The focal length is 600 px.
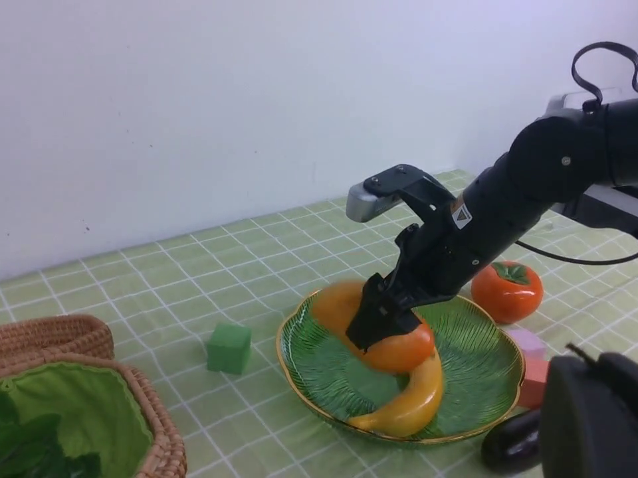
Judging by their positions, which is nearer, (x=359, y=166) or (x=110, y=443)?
(x=110, y=443)

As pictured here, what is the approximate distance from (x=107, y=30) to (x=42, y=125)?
0.409ft

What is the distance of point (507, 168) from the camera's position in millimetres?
436

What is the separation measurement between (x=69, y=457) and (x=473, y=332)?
399 millimetres

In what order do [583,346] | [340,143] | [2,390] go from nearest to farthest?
[2,390] < [583,346] < [340,143]

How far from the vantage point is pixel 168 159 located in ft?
2.549

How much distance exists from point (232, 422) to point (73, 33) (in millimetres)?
434

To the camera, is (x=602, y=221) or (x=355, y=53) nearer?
(x=355, y=53)

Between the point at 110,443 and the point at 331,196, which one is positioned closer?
the point at 110,443

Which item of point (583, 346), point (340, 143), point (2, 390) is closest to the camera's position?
point (2, 390)

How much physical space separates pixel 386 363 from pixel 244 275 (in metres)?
0.267

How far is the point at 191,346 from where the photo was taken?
0.638 meters

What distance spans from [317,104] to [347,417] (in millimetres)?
477

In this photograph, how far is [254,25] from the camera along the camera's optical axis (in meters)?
0.759

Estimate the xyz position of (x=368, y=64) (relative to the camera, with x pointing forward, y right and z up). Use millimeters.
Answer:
(881, 73, 256)

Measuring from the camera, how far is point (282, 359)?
0.570 meters

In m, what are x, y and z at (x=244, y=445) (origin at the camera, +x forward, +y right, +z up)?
(0.527, -0.065, -0.180)

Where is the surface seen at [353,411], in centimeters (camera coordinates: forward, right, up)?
(55.6, 3.2, -16.1)

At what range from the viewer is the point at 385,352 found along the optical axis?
0.561 meters

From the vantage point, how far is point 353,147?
3.081ft

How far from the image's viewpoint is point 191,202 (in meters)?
0.827

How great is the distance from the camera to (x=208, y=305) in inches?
27.76

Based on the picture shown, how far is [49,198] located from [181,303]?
0.195 m
